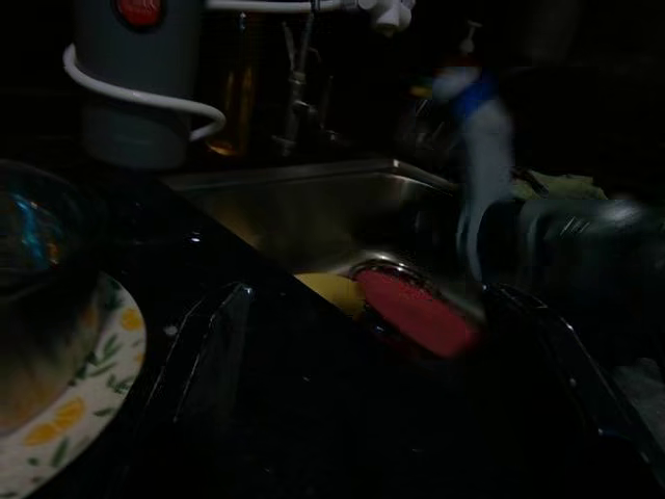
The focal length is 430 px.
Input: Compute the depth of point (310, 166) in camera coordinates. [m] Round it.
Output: 0.66 m
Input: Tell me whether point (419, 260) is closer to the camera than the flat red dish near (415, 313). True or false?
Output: false
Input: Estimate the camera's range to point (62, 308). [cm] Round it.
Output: 17 cm
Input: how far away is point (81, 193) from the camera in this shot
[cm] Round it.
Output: 21 cm
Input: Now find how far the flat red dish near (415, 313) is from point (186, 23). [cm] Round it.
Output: 46 cm
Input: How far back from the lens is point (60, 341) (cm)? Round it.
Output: 18 cm
